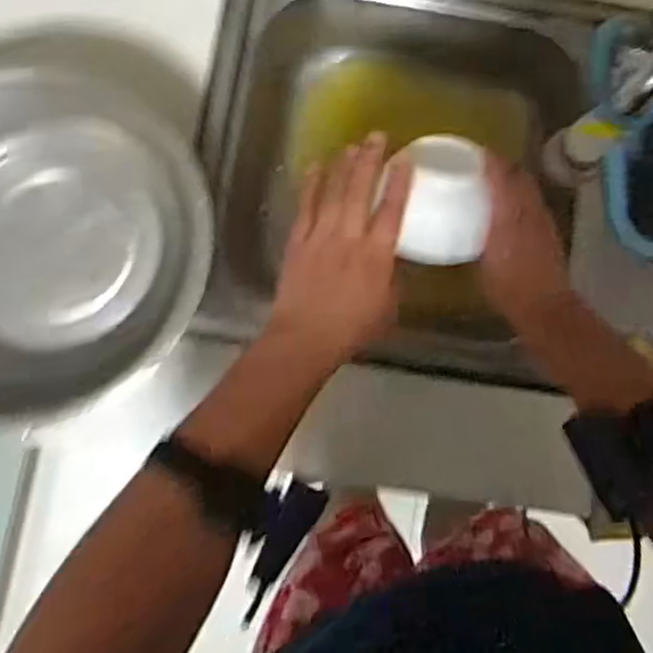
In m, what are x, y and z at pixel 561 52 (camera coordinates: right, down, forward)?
(0.255, -0.299, 0.646)

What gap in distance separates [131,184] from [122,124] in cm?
6.0

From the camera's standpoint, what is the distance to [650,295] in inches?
30.26

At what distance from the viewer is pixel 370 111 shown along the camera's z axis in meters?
0.82

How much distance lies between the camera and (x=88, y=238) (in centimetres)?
68.4

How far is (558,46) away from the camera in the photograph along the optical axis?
64.4cm

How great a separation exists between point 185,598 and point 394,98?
58.6 centimetres

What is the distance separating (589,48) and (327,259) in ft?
1.26

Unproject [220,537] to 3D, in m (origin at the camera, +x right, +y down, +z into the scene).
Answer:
(-0.061, 0.123, 0.487)

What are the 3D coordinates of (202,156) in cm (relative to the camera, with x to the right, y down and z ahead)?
(-12.0, -17.8, 66.7)

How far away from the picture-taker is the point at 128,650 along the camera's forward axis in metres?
0.45

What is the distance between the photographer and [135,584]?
1.506ft

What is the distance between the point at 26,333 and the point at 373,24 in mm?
509

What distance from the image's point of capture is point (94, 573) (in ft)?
1.48

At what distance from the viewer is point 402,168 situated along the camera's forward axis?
50.7cm

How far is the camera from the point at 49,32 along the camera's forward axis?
22.91 inches
